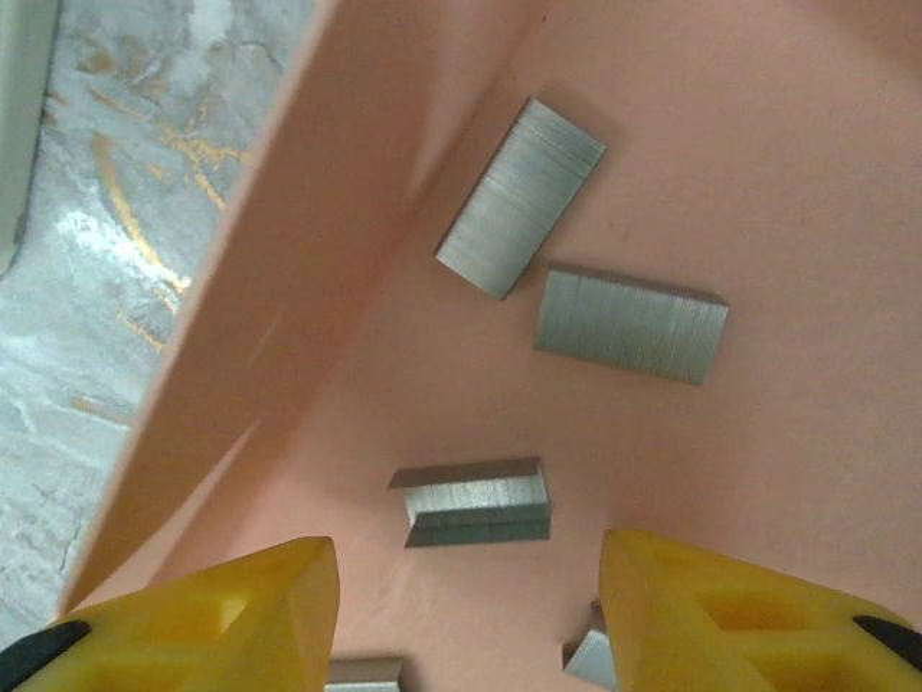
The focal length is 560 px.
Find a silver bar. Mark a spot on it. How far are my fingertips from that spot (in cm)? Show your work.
Where the fingertips would meet: at (469, 559), depth ≈ 9.3 cm
Silver bar: at (545, 157), depth ≈ 7.7 cm
Forward = object depth - fingertip depth = 7.7 - 9.3 = -1.6 cm
Right of the fingertips ≈ 1.0 cm
Down from the fingertips ≈ -6.1 cm
Straight-line distance = sqrt(forward^2 + right^2 + down^2) = sqrt((-1.6)^2 + 1.0^2 + (-6.1)^2) = 6.4 cm
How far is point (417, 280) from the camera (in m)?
0.090
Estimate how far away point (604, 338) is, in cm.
8.4
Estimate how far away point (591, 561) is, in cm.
10.6
